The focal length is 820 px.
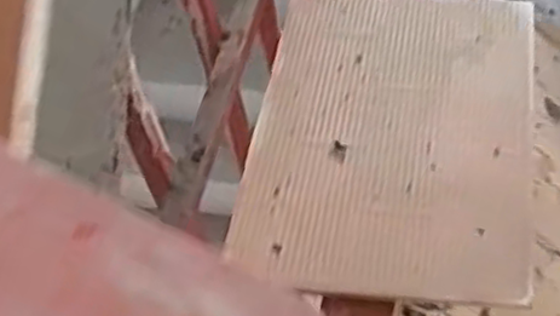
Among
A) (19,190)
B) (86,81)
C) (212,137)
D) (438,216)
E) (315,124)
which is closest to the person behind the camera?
(19,190)

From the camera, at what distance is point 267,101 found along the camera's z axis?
65.7cm

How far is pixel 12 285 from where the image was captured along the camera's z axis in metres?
0.223

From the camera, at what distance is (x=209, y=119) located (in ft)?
2.313

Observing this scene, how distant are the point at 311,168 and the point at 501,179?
0.138 metres

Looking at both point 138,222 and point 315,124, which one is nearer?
point 138,222

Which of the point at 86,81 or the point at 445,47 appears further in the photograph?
the point at 445,47

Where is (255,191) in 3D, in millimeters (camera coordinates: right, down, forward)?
(-16, 24, 599)

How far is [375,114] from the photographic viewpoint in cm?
63.1

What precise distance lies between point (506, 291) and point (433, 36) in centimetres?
24.7

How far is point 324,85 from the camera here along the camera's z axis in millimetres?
657

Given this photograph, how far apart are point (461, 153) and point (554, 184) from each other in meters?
1.048

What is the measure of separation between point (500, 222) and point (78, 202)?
0.367 m

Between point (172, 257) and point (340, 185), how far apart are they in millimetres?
353

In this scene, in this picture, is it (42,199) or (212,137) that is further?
(212,137)

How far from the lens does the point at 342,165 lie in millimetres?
606

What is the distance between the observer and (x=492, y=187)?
0.564 metres

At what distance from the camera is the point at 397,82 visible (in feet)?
2.131

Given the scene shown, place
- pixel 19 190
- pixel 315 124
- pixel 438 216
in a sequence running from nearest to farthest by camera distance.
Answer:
pixel 19 190 < pixel 438 216 < pixel 315 124

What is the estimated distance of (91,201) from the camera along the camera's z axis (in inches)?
9.64

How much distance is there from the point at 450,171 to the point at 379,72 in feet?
0.387

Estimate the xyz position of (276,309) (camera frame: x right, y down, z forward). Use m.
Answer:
(-0.001, 0.049, 0.269)

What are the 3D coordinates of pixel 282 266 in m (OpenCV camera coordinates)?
(0.003, 0.073, 0.560)
